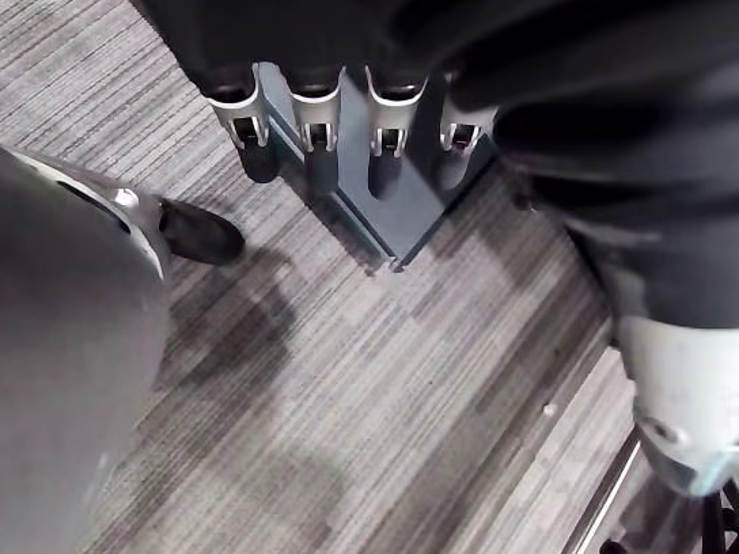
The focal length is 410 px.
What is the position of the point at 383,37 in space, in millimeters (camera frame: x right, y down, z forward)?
(2, -40, 71)

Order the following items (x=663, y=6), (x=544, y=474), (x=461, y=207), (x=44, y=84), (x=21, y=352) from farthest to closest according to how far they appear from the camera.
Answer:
(x=544, y=474), (x=461, y=207), (x=44, y=84), (x=21, y=352), (x=663, y=6)

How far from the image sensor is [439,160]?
0.547 ft

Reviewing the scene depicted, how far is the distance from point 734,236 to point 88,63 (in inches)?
25.12

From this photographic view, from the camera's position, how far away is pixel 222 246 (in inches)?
21.36

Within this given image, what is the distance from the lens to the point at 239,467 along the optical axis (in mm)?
588

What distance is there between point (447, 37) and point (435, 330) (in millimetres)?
677

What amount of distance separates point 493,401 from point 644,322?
29.58 inches

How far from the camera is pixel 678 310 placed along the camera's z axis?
0.077 metres

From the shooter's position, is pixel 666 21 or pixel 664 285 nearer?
pixel 666 21

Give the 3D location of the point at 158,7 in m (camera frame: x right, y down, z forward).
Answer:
(-0.036, -0.046, 0.072)

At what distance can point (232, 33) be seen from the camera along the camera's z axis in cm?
7.6

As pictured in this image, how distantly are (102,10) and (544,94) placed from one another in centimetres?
63.6

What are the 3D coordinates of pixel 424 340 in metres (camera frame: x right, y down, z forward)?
(0.096, 0.109, 0.711)

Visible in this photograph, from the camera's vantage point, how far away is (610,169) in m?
0.062

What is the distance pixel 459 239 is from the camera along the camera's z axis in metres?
0.732

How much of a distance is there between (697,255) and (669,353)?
1.16 inches

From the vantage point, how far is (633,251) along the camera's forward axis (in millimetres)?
72

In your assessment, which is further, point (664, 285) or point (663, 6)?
point (664, 285)

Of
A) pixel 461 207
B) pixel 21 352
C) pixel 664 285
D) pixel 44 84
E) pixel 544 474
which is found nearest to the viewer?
pixel 664 285

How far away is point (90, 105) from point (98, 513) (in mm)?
506

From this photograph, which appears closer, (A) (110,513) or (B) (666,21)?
(B) (666,21)

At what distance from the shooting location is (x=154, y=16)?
76mm
